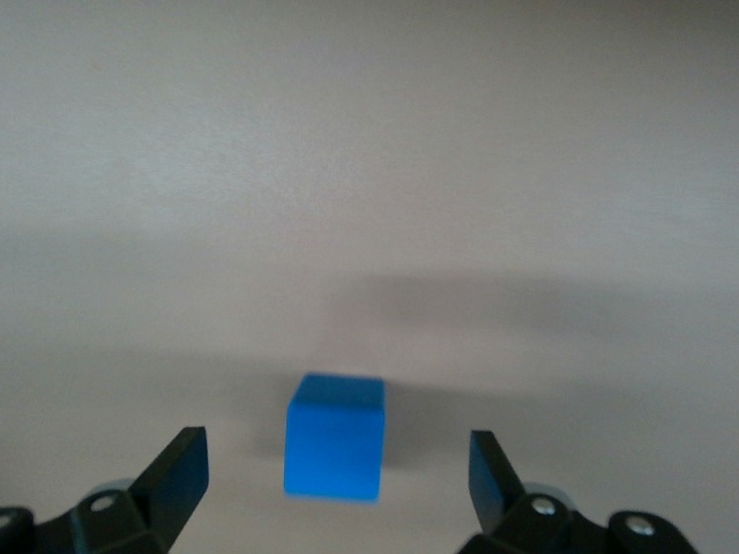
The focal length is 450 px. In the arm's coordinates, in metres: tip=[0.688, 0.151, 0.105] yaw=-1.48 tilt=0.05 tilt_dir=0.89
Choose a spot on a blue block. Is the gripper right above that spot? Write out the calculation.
Blue block: pixel (335, 438)
Going straight down, the gripper lands at: (358, 365)
Gap right in the image ≈ -0.009 m
Gap up in the image ≈ -0.023 m
Image right, in the arm's axes = (cos(yaw), sin(yaw)) = (cos(-1.48), sin(-1.48)) = (0.091, -0.996)
Image up, in the arm's axes = (-sin(yaw), cos(yaw)) = (0.996, 0.091)
Move = gap right × image right + gap up × image up = -0.009 × (0.091, -0.996) + (-0.023) × (0.996, 0.091) = (-0.024, 0.007) m
Goal = tip + move = (0.688, 0.151) + (-0.024, 0.007) = (0.664, 0.158) m
Distance to move = √((-0.024)² + 0.007²) = 0.025 m
Lined up (within 0.02 m)? 0.025 ≥ 0.02, so no
